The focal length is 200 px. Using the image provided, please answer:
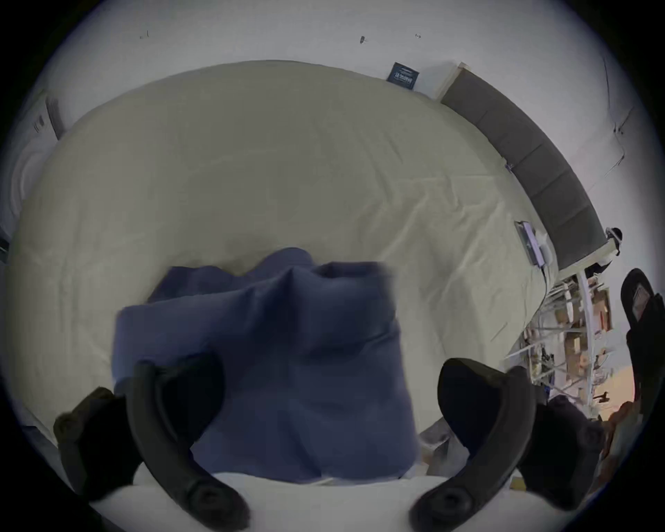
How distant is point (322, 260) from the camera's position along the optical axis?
7.17 inches

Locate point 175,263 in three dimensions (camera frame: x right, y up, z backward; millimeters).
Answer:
(-139, 3, -138)

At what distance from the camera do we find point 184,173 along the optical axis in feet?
0.559

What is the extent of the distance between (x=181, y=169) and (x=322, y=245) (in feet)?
0.648

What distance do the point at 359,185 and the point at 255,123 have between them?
0.193 metres

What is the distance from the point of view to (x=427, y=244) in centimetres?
23.7

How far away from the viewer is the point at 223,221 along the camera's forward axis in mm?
166

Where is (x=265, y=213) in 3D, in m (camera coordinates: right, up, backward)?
(-0.066, 0.052, -0.182)

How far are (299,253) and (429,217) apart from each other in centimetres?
20.0

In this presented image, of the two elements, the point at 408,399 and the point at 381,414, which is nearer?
the point at 381,414

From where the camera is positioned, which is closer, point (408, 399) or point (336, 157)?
point (408, 399)

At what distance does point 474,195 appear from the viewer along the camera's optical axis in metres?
0.348

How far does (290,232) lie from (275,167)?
3.65 inches

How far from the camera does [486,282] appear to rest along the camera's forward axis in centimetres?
25.8

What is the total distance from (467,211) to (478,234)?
0.161ft

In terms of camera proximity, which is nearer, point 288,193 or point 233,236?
point 233,236

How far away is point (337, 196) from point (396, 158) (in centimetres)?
16.5

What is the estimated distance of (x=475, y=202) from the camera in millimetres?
335

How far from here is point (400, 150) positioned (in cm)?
31.1

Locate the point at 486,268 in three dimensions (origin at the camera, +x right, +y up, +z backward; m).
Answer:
(0.262, -0.003, -0.270)

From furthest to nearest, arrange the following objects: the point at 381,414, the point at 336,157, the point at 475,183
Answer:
the point at 475,183
the point at 336,157
the point at 381,414

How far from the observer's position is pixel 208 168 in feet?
0.595

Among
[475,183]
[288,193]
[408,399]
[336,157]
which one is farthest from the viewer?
[475,183]
